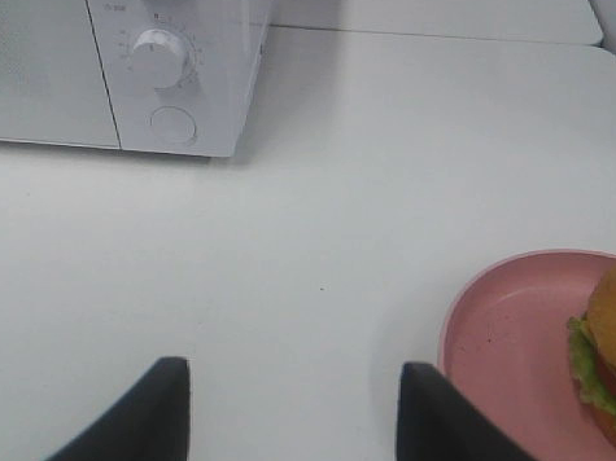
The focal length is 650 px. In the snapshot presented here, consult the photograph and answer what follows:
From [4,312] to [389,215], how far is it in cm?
28.1

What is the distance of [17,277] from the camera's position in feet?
1.51

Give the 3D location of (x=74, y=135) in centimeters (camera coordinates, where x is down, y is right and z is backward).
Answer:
(-7.5, -18.3, -51.0)

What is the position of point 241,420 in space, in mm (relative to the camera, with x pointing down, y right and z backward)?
(112, -39, -380)

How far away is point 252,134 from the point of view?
56.6 centimetres

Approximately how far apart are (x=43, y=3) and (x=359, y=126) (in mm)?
266

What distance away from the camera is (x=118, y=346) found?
1.372ft

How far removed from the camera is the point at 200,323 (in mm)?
429

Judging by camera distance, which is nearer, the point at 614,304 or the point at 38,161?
the point at 614,304

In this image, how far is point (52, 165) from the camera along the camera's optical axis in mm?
544

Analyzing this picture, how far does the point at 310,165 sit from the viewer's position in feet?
1.76

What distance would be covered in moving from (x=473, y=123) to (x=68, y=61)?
1.090 feet

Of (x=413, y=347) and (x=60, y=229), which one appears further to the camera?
(x=60, y=229)

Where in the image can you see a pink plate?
[507,339]

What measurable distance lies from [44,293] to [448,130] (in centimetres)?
34.8

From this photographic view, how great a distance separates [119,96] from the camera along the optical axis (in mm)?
481

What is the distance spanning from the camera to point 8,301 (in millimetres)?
446

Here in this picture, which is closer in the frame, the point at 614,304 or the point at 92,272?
the point at 614,304
